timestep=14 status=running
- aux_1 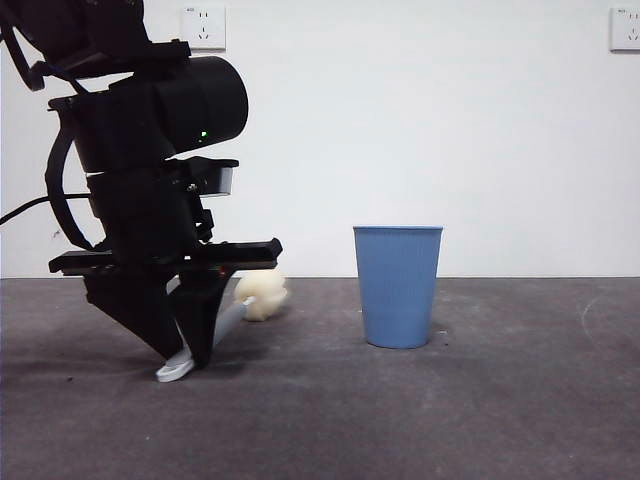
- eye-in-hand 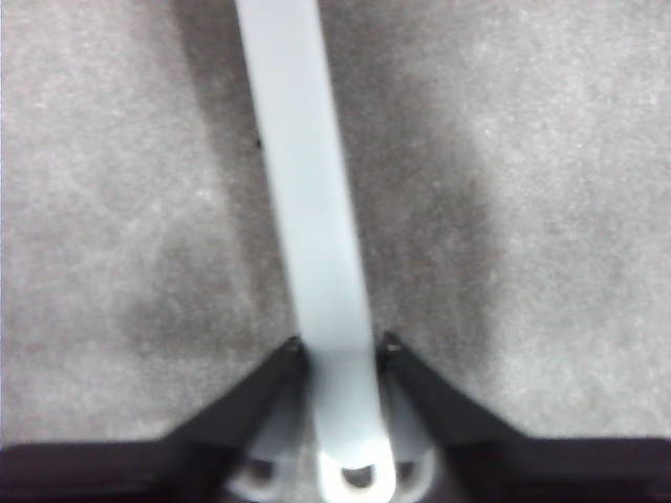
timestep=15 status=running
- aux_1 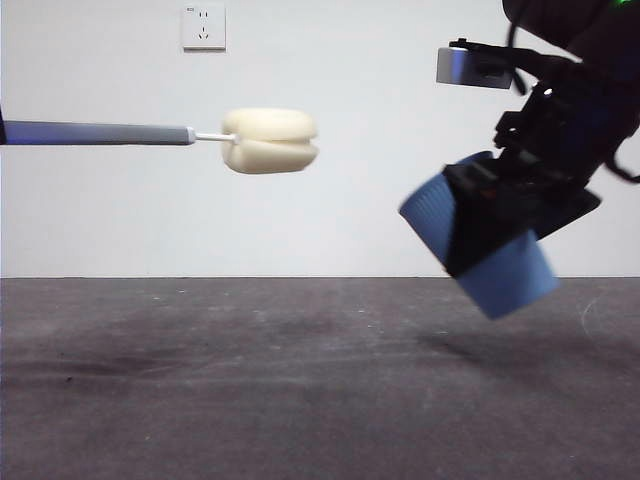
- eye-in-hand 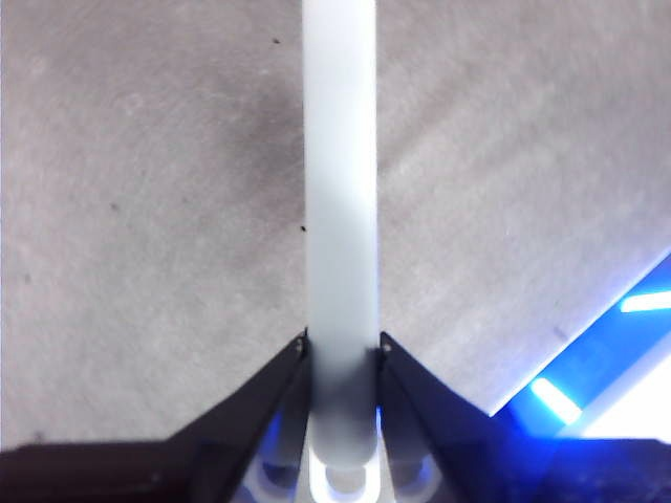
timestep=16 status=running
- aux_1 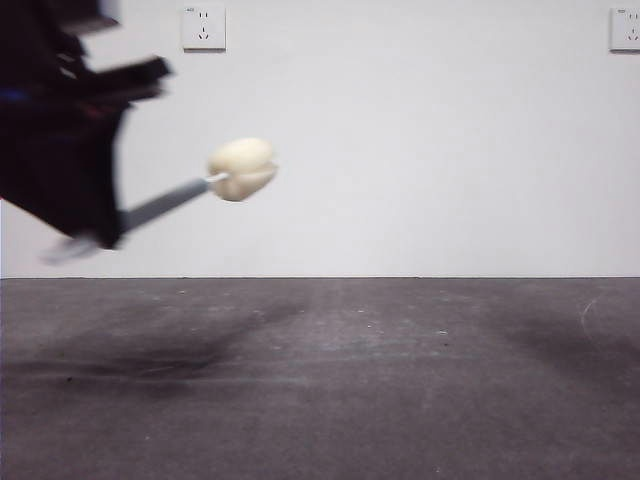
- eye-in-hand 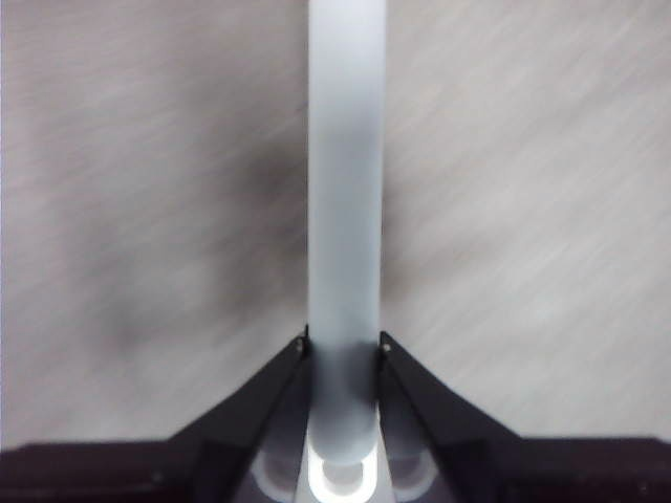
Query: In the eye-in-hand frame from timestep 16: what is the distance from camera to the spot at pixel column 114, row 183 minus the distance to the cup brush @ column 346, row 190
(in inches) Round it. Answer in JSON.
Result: {"value_in": 5}
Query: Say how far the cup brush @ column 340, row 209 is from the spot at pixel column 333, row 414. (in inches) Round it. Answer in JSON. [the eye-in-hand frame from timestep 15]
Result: {"value_in": 2}
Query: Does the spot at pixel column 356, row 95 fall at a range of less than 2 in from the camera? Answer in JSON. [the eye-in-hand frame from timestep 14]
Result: {"value": false}
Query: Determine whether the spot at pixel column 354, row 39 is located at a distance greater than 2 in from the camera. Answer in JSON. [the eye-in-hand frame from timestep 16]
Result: {"value": true}
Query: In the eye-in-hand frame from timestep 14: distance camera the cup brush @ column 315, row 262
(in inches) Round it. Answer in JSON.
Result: {"value_in": 4}
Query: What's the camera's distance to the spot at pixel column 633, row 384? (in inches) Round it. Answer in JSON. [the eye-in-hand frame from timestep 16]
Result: {"value_in": 9}
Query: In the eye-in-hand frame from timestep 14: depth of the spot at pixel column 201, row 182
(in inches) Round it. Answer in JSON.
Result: {"value_in": 5}
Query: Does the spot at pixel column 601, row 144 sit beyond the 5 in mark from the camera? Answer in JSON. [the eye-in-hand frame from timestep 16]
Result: {"value": true}
